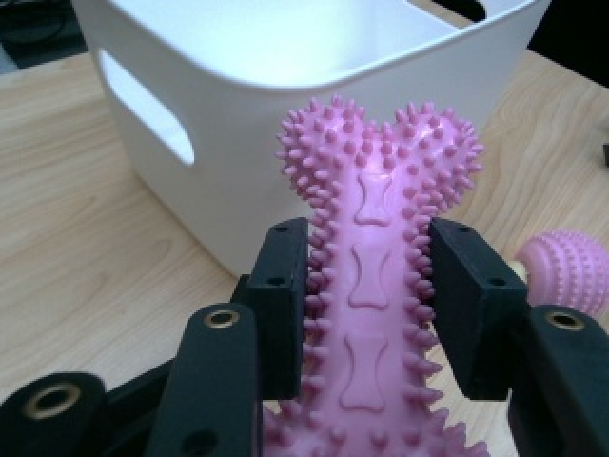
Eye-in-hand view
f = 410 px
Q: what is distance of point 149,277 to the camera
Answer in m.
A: Measured from the camera, point 149,277 is 0.257 m away.
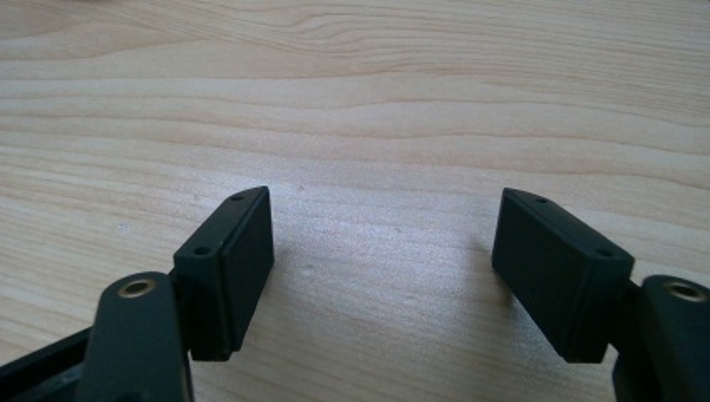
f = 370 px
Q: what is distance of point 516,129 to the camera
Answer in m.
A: Measured from the camera, point 516,129 is 0.127 m away.
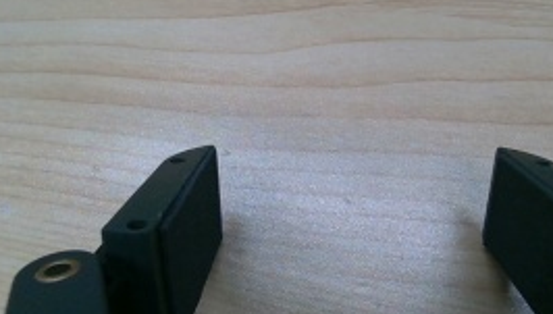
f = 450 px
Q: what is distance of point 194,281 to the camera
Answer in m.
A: Measured from the camera, point 194,281 is 0.079 m away.
